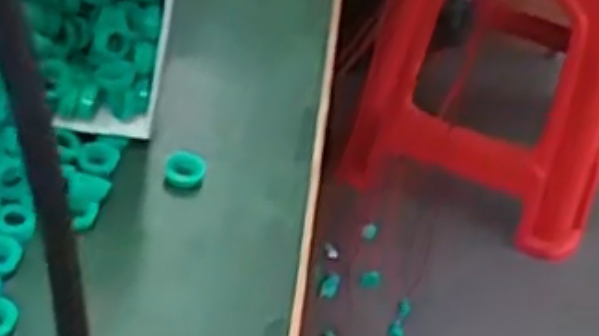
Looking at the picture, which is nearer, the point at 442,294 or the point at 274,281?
the point at 274,281

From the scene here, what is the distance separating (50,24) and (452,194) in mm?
938

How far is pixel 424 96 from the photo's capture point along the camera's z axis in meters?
1.59

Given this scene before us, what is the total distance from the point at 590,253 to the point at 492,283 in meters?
0.17

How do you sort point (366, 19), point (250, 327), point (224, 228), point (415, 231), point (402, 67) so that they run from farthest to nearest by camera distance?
point (415, 231), point (402, 67), point (366, 19), point (224, 228), point (250, 327)

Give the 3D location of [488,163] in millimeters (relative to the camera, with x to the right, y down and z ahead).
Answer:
(261, -7, 1428)

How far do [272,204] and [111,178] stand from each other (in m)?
0.09

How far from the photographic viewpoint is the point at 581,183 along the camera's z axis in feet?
4.85

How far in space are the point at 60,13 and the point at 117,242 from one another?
0.14 meters

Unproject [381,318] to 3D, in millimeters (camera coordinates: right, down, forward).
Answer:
(112, 206, 1415)

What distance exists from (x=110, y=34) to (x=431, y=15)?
772mm

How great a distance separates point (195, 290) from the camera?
51.6cm

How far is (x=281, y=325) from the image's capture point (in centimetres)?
51.2

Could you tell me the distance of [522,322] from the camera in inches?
60.45

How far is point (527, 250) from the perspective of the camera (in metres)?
1.51

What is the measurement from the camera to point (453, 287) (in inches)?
57.54

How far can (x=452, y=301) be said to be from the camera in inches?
58.01

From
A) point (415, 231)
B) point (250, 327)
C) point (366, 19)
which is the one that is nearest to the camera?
point (250, 327)

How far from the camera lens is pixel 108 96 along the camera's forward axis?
572 mm

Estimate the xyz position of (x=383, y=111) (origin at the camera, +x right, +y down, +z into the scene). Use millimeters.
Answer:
(110, -74, 1348)

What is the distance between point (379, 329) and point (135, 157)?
89.7 centimetres

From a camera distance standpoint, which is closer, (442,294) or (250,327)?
(250,327)

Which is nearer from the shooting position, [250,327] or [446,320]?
[250,327]
